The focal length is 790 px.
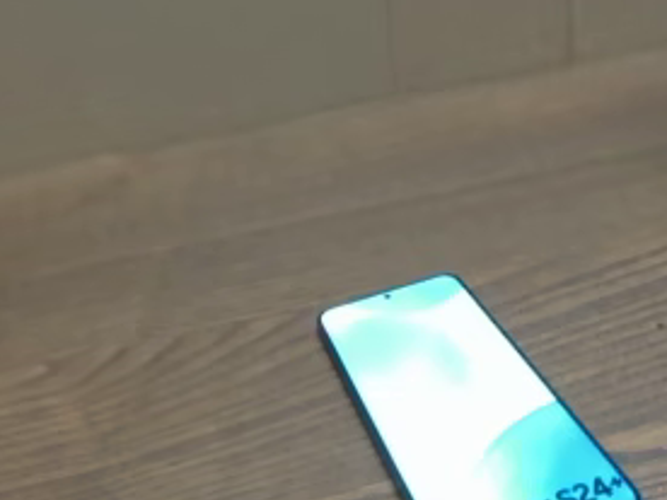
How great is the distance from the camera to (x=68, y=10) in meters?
0.56

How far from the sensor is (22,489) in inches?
12.95

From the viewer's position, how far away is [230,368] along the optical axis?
37.8 cm

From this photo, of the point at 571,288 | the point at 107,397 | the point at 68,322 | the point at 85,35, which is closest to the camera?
the point at 107,397

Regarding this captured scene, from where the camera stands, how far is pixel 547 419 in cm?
31.8

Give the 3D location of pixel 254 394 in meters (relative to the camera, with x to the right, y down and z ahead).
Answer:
(-0.036, 0.066, 0.361)

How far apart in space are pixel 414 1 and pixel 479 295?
0.968 ft

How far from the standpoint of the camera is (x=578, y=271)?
40.9cm

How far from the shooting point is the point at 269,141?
59.2 centimetres

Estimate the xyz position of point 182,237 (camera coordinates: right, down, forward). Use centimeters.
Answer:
(-9.5, -0.8, 48.9)

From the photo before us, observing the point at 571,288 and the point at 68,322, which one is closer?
the point at 571,288

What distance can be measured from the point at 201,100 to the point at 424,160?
0.19 meters

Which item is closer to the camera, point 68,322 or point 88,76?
point 68,322

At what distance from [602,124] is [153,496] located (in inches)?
15.46

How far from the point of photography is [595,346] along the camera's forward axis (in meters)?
0.36

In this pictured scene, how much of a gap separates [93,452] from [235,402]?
0.216 feet

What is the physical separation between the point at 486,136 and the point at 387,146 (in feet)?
0.23

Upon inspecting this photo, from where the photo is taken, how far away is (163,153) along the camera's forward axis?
60.1 cm

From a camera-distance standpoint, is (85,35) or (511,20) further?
(511,20)

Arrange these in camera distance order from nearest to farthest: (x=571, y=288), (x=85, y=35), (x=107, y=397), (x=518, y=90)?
(x=107, y=397), (x=571, y=288), (x=85, y=35), (x=518, y=90)

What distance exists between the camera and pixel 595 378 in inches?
13.56

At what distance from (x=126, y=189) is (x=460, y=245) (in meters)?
0.25

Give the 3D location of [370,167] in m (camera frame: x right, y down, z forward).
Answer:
(0.025, -0.056, 0.536)
